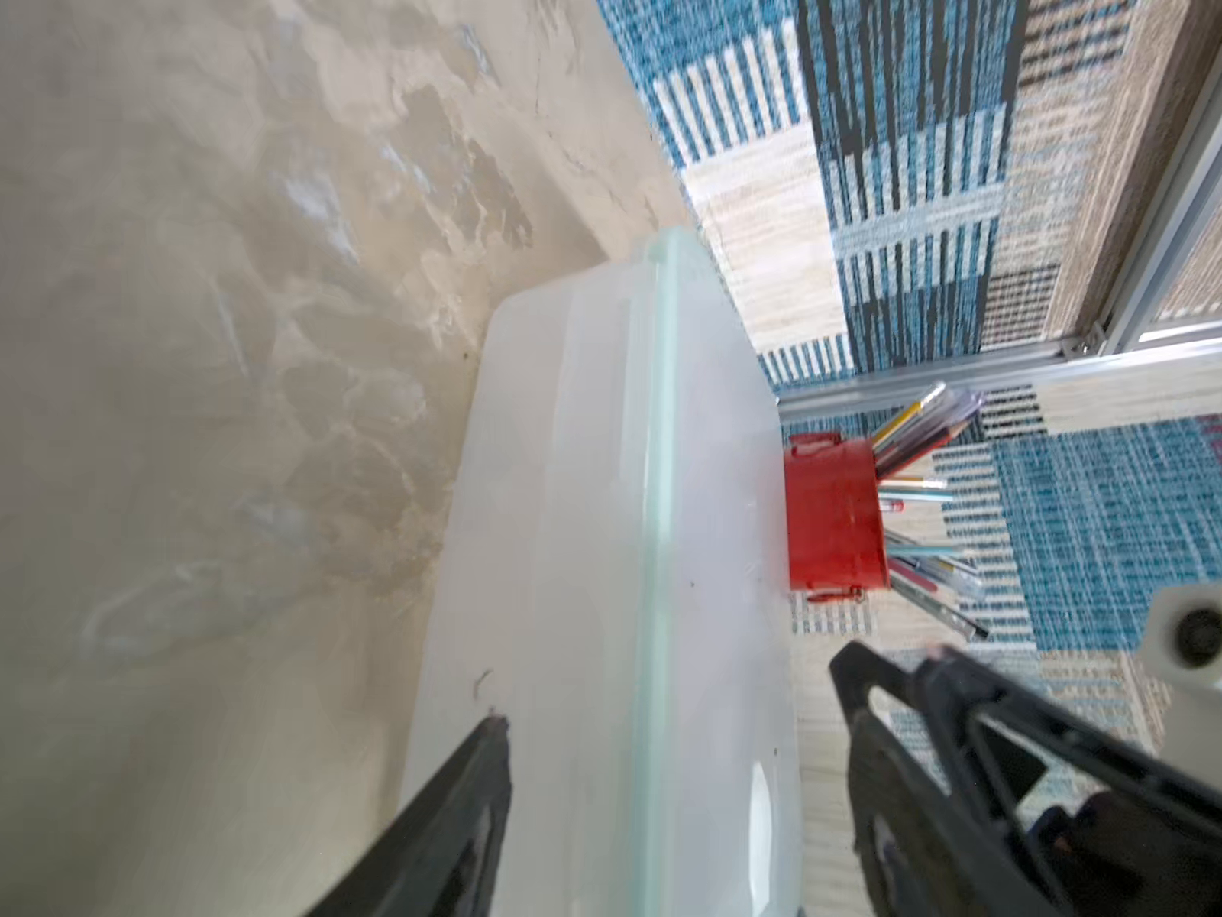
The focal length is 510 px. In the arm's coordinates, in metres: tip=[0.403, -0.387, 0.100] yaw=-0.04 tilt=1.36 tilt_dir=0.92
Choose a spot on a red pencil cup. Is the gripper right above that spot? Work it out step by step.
Red pencil cup: pixel (837, 529)
Going straight down, the gripper lands at: (672, 735)
Gap right in the image ≈ 0.203 m
Gap up in the image ≈ 0.093 m
Image right, in the arm's axes = (cos(yaw), sin(yaw)) = (cos(-0.04), sin(-0.04)) = (0.999, -0.040)
Image up, in the arm's axes = (-sin(yaw), cos(yaw)) = (0.040, 0.999)
Move = gap right · image right + gap up · image up = 0.203 · (0.999, -0.040) + 0.093 · (0.040, 0.999) = (0.207, 0.085) m
Target = tip + move = (0.403, -0.387) + (0.207, 0.085) = (0.610, -0.302) m
Distance to move = √(0.207² + 0.085²) = 0.224 m
Lined up (within 0.02 m)? 0.224 ≥ 0.02, so no
